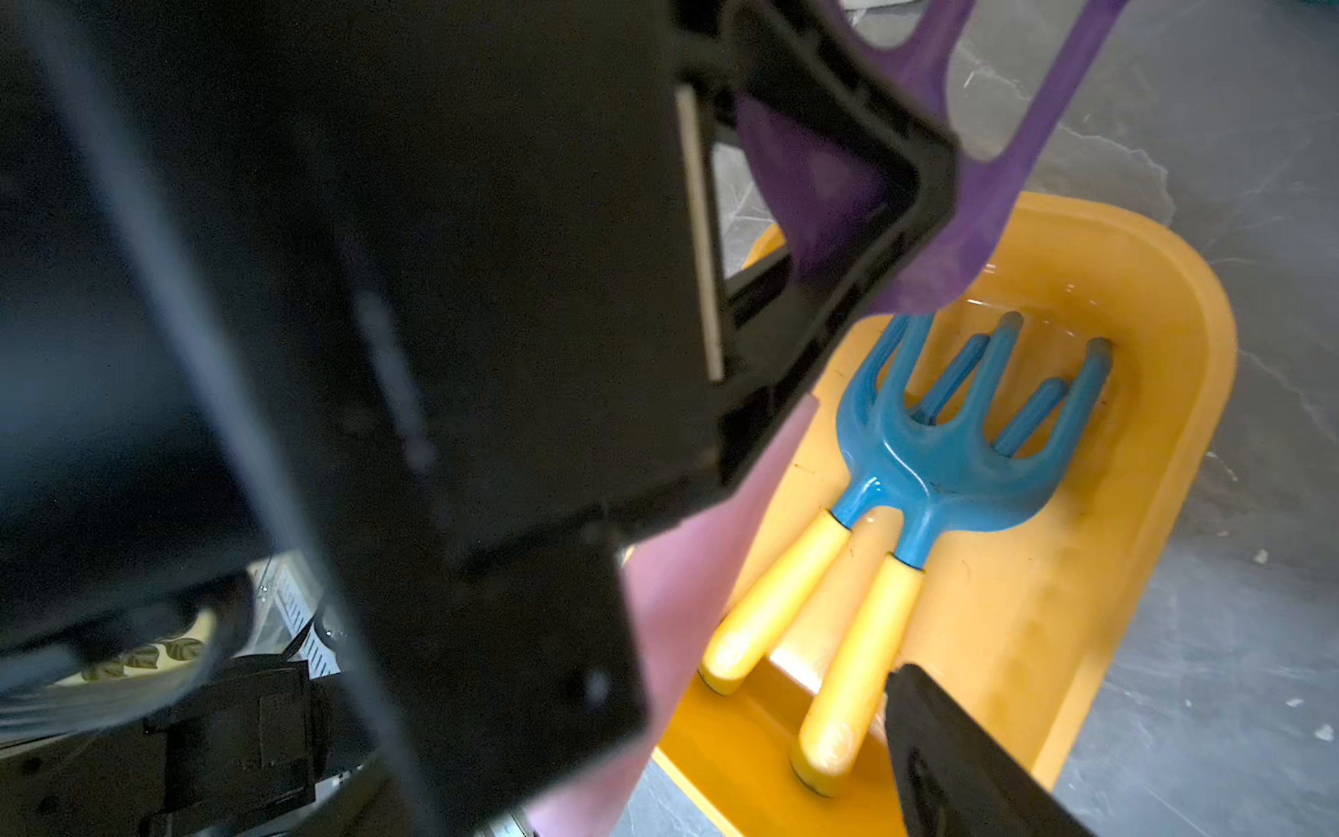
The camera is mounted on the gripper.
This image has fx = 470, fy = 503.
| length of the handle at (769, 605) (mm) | 100 |
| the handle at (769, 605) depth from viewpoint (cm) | 23 |
